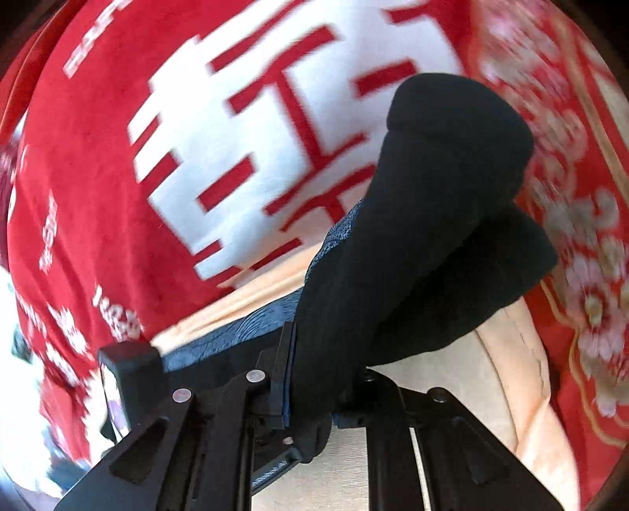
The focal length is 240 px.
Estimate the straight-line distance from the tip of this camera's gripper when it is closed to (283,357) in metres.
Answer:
0.04

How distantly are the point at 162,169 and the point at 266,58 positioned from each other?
149mm

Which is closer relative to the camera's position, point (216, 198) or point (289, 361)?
point (289, 361)

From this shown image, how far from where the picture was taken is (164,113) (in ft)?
0.58

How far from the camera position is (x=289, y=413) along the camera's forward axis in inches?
2.58

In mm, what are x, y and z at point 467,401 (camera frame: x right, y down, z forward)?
(112, 97, 127)

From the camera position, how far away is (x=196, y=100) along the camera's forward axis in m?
0.17

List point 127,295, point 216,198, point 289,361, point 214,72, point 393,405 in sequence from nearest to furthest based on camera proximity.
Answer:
point 393,405 → point 289,361 → point 214,72 → point 216,198 → point 127,295

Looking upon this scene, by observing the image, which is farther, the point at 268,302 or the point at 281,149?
the point at 268,302

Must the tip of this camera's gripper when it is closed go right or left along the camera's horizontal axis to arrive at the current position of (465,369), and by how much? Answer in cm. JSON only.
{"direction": "right", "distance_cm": 11.3}

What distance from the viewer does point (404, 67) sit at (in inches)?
5.77

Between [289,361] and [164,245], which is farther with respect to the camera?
[164,245]

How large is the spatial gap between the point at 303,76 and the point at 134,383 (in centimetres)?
24.5

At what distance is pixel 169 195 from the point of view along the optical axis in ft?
0.72

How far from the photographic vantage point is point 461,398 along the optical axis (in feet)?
0.43

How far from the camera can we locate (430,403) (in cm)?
6.2

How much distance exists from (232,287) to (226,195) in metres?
0.14

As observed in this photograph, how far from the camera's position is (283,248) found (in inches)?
11.15

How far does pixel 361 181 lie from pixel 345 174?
0.02m

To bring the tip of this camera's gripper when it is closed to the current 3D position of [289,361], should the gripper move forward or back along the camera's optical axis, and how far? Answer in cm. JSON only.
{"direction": "back", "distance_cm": 4.4}

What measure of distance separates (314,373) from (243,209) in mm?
194

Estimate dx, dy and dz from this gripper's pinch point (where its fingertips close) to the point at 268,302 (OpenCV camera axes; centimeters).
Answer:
(-5.0, 0.7, 15.6)

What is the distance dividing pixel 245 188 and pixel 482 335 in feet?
0.79

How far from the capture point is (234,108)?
0.17 meters

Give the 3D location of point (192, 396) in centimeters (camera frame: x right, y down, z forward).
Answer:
(-3.8, 4.3, 6.4)

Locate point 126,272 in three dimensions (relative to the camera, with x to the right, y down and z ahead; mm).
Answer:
(-262, 10, 277)

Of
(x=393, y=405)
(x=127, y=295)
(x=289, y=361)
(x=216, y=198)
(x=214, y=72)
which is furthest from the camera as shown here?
(x=127, y=295)
